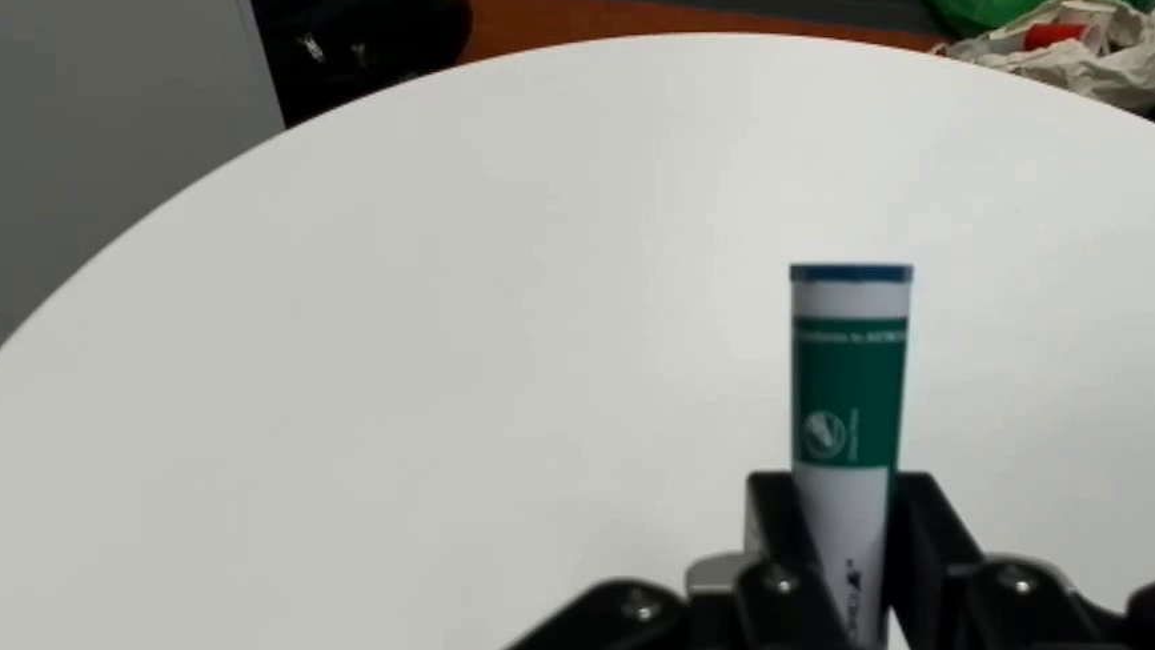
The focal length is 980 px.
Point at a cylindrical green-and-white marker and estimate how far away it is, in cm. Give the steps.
Location: (850, 297)
Endpoints: (793, 461), (896, 462)
Size in pixels = sqrt((896 - 793)^2 + (462 - 461)^2) = 103 px
Actual size: about 1.7 cm
Depth = focal length * actual size / size in pixels = 980 * 1.7 / 103 = 16.2 cm
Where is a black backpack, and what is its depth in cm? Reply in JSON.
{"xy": [360, 8], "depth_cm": 139.5}
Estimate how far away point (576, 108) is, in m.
0.441
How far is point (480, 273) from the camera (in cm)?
37.5
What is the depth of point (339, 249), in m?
0.376
